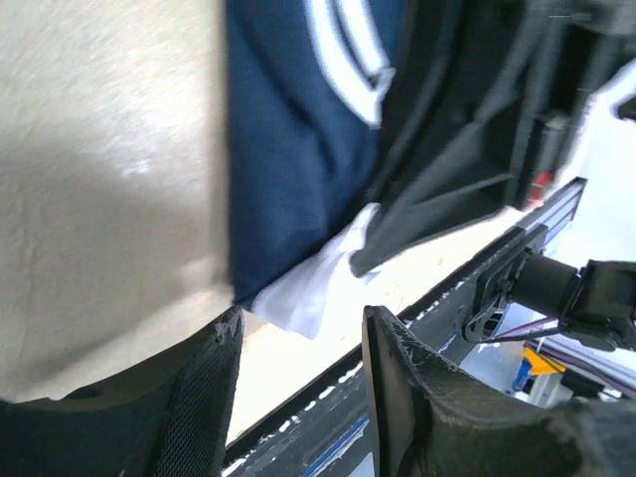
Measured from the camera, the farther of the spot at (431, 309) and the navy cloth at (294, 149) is the spot at (431, 309).
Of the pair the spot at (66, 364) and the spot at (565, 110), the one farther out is the spot at (565, 110).
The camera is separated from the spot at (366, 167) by 180 millimeters.
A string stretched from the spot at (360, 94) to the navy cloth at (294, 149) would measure 36 millimeters.
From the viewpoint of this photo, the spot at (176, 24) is 120 millimeters away.
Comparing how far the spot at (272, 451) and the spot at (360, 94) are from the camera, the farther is the spot at (272, 451).
